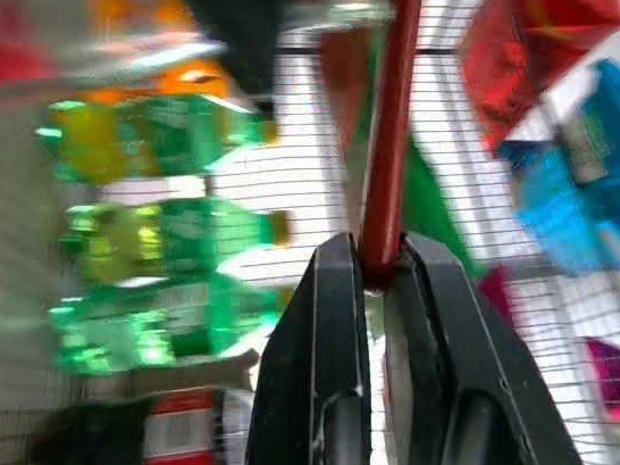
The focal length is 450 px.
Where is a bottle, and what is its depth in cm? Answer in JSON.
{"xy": [177, 239], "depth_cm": 31.2}
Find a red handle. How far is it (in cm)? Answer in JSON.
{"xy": [390, 134], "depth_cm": 8.6}
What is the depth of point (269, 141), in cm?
33.3
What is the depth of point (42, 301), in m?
0.280
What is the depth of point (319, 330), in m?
0.066
